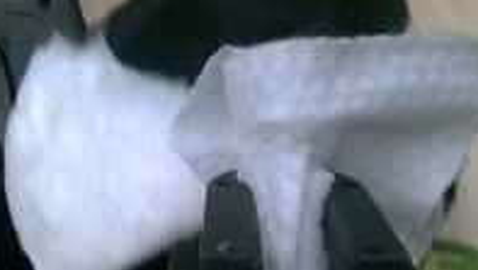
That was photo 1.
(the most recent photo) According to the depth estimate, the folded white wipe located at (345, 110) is 0.097 m from the camera.
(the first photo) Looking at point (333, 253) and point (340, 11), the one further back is point (340, 11).
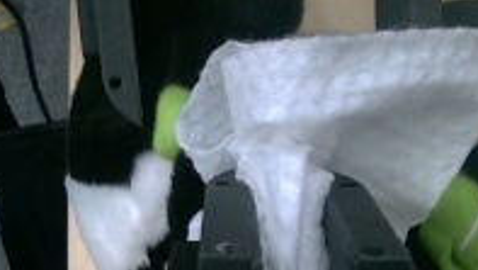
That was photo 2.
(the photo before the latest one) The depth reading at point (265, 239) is 0.090 m.
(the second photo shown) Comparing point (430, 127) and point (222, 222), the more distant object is point (430, 127).
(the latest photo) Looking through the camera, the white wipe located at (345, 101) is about 0.093 m away.
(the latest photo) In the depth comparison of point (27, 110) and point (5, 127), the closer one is point (5, 127).
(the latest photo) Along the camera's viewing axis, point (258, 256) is 0.078 m out.
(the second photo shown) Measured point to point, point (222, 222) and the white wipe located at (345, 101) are 0.031 m apart.
